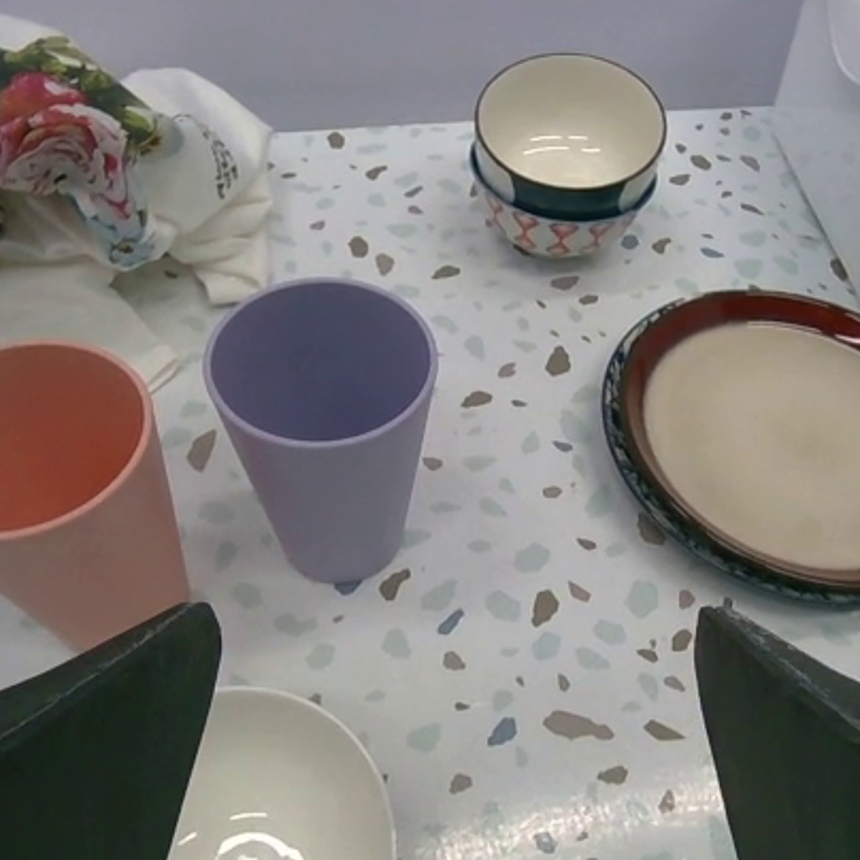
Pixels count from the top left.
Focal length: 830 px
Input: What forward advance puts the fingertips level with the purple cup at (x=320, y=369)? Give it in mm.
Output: 197
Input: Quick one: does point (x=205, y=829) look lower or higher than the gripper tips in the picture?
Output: lower
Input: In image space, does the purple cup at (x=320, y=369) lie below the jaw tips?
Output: no
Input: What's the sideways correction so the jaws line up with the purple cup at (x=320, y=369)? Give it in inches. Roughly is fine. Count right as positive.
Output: -3
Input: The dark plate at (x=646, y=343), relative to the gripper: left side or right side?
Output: right
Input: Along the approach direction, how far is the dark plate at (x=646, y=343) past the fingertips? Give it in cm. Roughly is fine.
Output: 29
